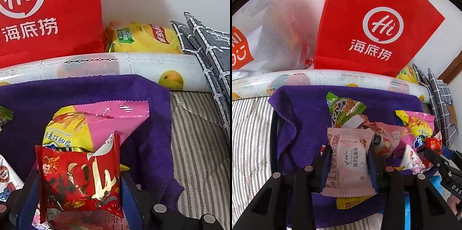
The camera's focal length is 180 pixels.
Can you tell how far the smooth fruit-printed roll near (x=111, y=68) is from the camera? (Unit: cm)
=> 22.9
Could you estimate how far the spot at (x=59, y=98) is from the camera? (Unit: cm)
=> 22.9
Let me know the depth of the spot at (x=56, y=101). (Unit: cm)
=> 22.9
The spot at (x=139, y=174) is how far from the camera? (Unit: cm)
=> 16.1
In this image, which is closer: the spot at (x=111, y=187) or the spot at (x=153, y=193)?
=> spot at (x=111, y=187)
